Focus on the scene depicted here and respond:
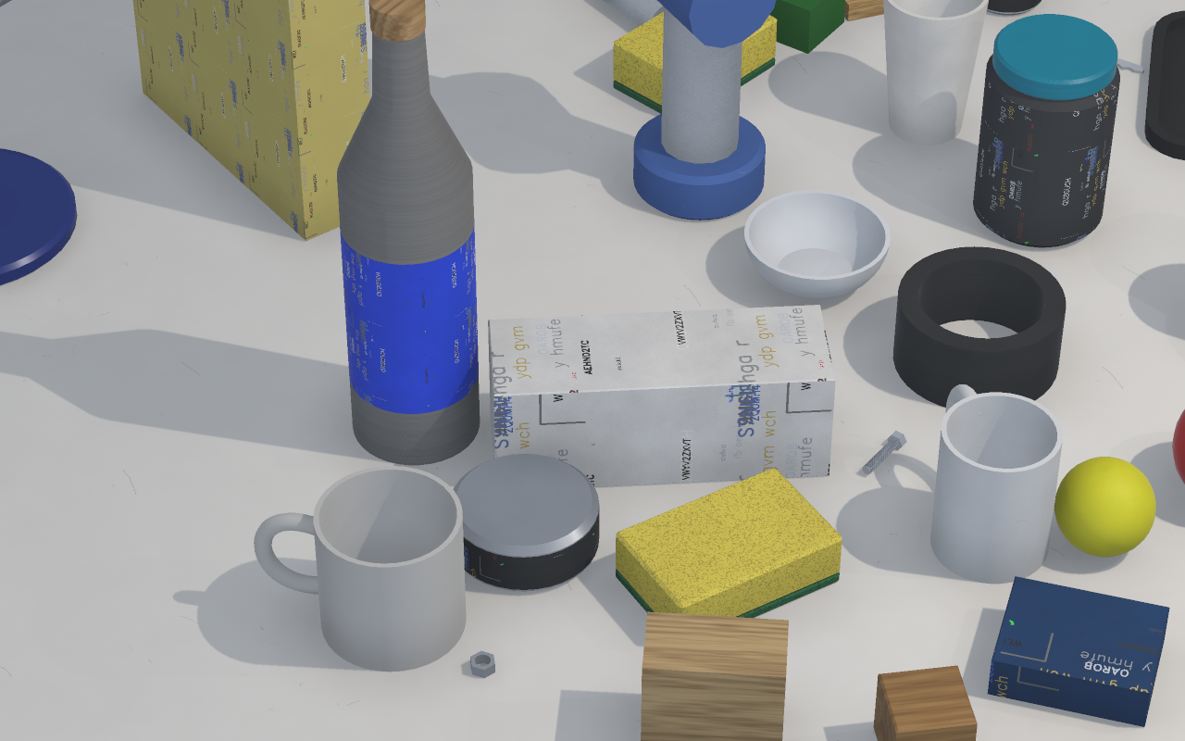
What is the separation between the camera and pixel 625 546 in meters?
1.76

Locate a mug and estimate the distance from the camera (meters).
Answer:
[994,485], 1.741 meters

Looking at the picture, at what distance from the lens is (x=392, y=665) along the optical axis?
1.73 m

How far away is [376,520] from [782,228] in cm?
38.7

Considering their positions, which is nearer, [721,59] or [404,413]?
[404,413]

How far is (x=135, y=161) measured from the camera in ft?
6.87

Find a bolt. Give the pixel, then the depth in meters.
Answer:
(885,451), 1.864 meters

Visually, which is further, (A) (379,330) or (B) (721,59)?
(B) (721,59)

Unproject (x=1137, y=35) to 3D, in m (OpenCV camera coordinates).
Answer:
(0.379, -0.233, 2.207)

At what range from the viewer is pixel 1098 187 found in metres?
2.00

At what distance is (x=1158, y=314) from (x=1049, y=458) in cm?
26.4

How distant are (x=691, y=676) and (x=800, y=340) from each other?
26.5 centimetres

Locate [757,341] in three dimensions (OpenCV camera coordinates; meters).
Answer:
(0.096, -0.017, 1.835)

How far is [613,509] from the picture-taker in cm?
183.5

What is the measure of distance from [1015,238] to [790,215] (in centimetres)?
14.4

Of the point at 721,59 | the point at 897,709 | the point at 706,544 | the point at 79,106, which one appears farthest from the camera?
the point at 79,106

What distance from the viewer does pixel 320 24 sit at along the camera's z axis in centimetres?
193.5

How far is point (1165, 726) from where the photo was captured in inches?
67.11

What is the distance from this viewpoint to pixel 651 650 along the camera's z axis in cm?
166.0
